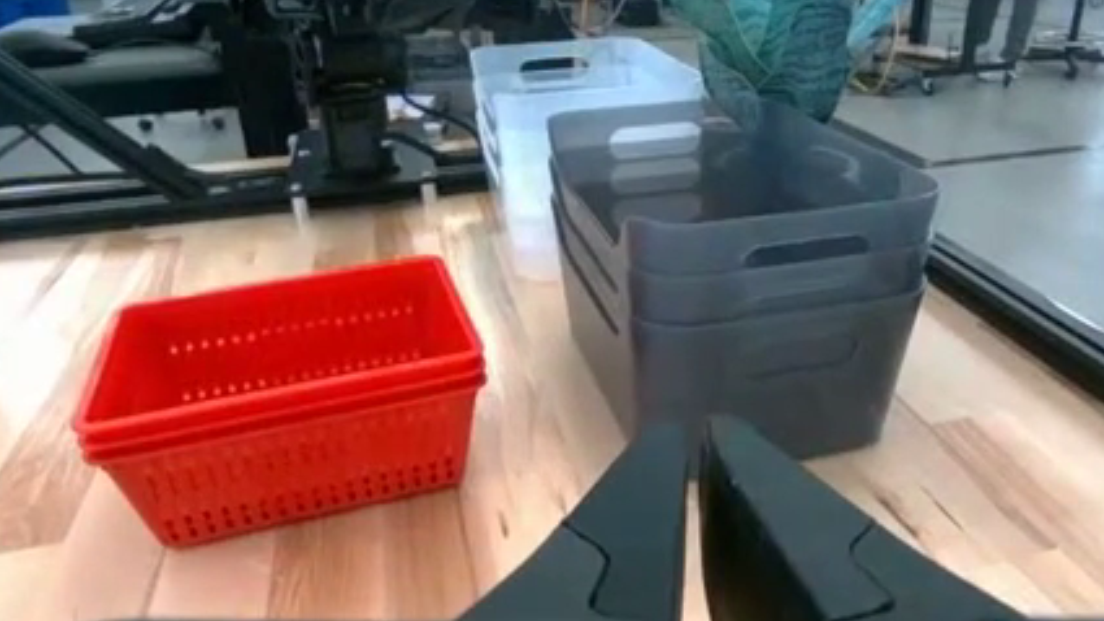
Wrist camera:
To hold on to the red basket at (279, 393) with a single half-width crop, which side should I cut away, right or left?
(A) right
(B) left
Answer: A
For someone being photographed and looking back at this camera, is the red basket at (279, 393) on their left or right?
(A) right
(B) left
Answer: A
